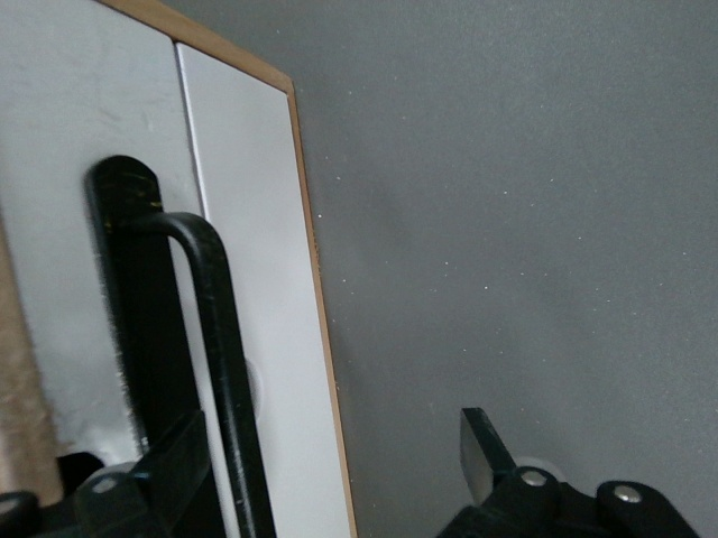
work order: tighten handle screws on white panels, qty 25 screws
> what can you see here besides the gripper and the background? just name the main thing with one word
handle
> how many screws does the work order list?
25 screws
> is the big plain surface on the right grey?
yes, it's grey
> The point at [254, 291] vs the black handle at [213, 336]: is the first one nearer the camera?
no
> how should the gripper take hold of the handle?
close the jaws around the bar
